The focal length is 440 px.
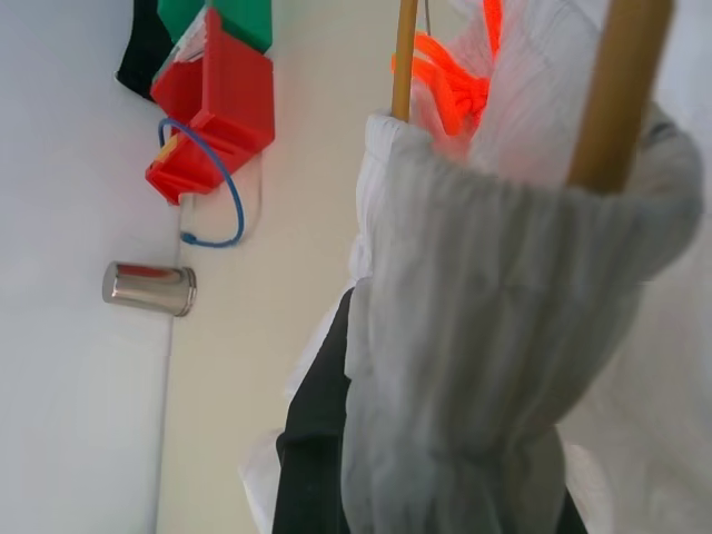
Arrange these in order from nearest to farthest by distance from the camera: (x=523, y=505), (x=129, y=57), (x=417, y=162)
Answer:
1. (x=523, y=505)
2. (x=417, y=162)
3. (x=129, y=57)

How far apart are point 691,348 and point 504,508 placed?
135mm

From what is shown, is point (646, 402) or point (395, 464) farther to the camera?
point (646, 402)

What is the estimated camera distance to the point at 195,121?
39.5 cm

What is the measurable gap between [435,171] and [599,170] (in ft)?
0.110

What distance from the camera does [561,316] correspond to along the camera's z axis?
0.247ft

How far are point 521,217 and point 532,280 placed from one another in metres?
0.011

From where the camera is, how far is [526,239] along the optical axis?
0.074 m

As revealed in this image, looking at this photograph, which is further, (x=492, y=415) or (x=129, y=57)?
(x=129, y=57)

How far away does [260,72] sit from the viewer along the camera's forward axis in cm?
45.5

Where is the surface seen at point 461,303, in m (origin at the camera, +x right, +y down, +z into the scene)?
(0.018, 0.006, 0.074)

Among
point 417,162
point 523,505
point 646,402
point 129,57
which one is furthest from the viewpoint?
point 129,57

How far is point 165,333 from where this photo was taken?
0.538m

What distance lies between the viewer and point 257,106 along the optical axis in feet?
1.432

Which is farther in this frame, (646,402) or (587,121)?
(646,402)

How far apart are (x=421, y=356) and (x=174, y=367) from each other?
1.700 feet

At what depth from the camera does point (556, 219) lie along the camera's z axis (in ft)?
0.242

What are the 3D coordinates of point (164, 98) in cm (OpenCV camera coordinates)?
(-22.6, -20.2, 51.2)

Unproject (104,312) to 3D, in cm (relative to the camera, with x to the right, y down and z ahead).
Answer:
(-28.6, 4.7, 49.4)

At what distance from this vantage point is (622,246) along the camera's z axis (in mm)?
87

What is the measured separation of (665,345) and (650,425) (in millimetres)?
30

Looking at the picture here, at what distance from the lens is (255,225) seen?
44.2cm
